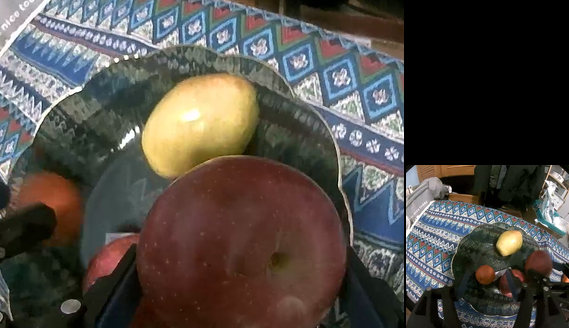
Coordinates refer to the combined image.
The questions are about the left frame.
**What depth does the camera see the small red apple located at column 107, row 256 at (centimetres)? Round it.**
14 cm.

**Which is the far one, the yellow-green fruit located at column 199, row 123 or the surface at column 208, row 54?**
The surface at column 208, row 54.

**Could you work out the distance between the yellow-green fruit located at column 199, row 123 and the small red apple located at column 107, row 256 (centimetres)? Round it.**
9 cm.

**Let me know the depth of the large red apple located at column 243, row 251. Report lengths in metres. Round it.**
0.08 m.

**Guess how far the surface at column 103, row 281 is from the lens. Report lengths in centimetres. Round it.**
9 cm.

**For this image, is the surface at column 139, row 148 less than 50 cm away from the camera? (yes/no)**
Yes.

